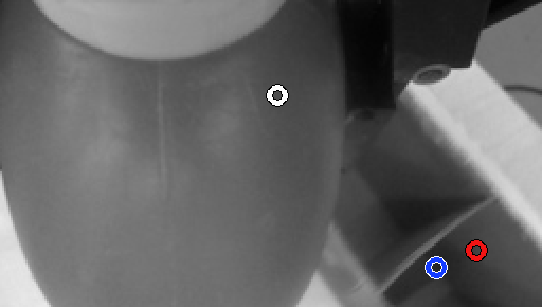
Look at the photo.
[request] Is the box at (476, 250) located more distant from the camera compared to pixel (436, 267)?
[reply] Nope
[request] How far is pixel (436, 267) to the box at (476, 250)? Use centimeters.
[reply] Straight-line distance, pixel (436, 267) to the box at (476, 250): 8.7 centimeters.
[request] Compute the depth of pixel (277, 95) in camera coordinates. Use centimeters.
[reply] The camera sees pixel (277, 95) at a depth of 6.6 centimeters.
